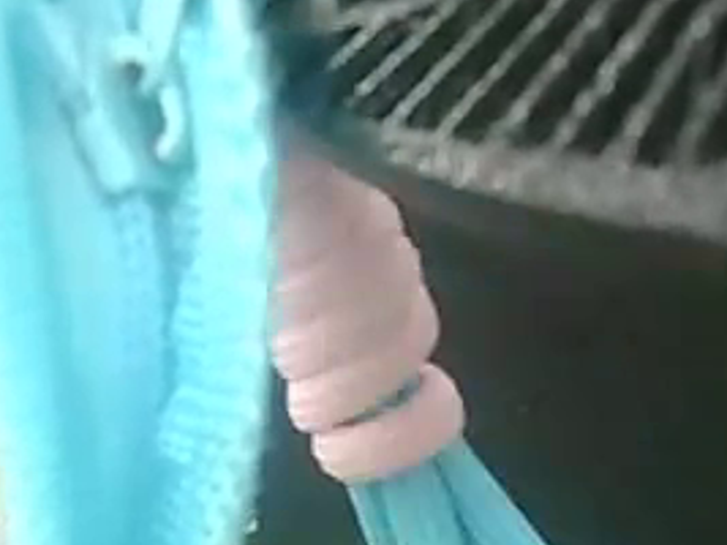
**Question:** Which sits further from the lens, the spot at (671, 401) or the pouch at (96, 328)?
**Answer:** the spot at (671, 401)

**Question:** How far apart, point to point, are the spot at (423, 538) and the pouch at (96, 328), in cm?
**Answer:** 5.6 cm

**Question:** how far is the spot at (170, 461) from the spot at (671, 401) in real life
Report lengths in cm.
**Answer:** 22.8 cm

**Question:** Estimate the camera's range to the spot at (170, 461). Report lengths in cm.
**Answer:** 10.0 cm

